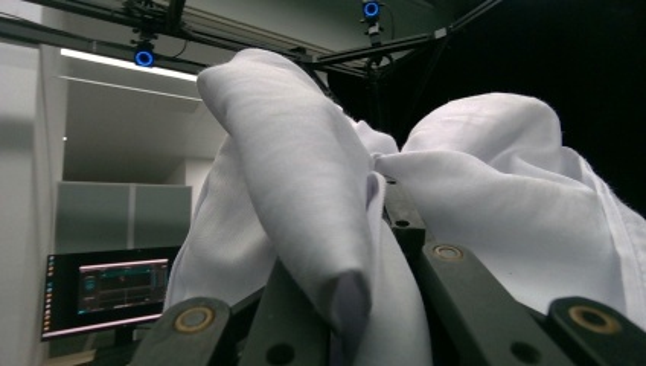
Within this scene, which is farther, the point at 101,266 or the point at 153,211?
the point at 153,211

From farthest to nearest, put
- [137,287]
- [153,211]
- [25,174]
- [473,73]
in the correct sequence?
[153,211] > [137,287] > [473,73] > [25,174]

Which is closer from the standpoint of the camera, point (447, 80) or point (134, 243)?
point (447, 80)

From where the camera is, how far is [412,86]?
1.609 meters

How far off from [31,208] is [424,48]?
1.626m

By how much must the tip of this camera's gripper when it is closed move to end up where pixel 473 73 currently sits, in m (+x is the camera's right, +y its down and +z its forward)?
(0.616, -0.464, 1.262)

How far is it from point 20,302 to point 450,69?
1.835 meters

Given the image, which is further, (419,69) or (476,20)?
(419,69)

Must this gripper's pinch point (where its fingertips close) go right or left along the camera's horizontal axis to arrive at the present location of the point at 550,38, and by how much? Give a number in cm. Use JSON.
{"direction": "right", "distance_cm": 76.6}

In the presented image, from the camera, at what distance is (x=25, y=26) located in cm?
115.6

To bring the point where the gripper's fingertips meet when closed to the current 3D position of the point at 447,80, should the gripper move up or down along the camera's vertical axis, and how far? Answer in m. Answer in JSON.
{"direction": "up", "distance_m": 0.470}

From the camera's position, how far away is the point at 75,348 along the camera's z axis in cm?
151.4

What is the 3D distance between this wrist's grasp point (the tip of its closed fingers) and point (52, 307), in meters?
1.842

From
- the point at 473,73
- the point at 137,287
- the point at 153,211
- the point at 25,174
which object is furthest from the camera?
the point at 153,211

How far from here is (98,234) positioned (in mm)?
1785

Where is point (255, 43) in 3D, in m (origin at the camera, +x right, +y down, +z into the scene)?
(-0.309, -0.633, 1.494)

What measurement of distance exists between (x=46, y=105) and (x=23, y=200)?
18.54 inches

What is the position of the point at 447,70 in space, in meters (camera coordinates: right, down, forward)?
(0.548, -0.497, 1.459)

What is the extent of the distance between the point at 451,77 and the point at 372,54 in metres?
0.373

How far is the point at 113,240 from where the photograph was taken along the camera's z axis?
1.819 m

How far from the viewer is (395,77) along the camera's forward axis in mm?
1681

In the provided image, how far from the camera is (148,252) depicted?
66.78 inches

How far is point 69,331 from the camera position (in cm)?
143.6

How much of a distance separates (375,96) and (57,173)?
5.595 feet

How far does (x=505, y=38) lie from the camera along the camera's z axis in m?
1.223

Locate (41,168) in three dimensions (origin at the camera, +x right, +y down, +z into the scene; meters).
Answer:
(-1.141, -0.060, 1.328)

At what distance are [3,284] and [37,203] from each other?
1.061 feet
